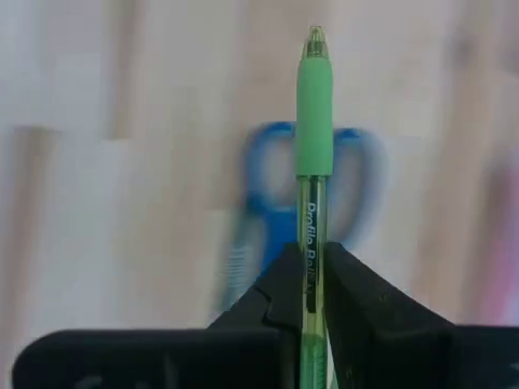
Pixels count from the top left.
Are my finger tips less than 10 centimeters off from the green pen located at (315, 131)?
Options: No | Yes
Yes
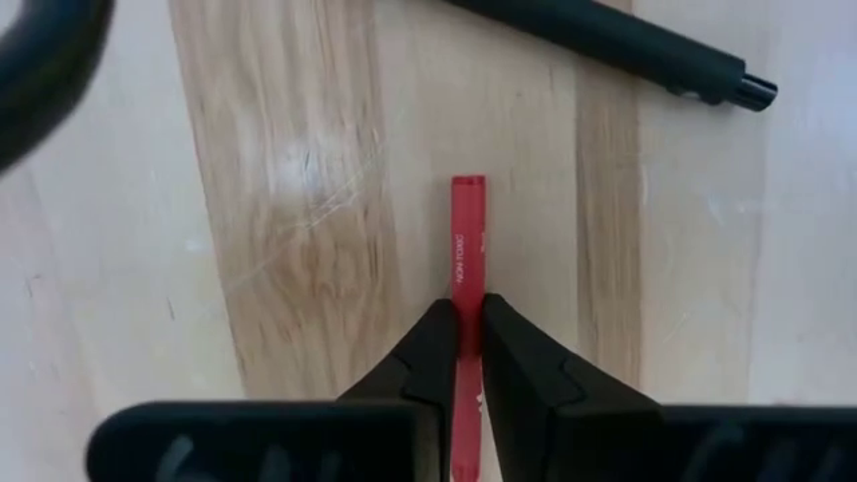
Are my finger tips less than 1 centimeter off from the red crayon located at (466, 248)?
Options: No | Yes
No
